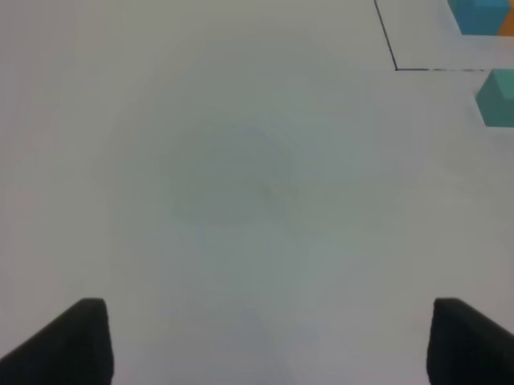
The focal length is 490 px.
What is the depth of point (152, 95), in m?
0.47
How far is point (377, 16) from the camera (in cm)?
57.4
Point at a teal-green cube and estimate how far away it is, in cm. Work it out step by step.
Location: (495, 98)
Endpoints: (495, 70), (495, 126)
Span in the image = 126 − 70 = 56 px
Actual span ≈ 5.5 cm
Depth = focal length × actual span ÷ span in the image = 490 × 5.5 ÷ 56 = 48.1 cm
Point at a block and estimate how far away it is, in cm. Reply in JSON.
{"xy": [477, 16], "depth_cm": 55.5}
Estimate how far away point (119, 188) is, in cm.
41.1
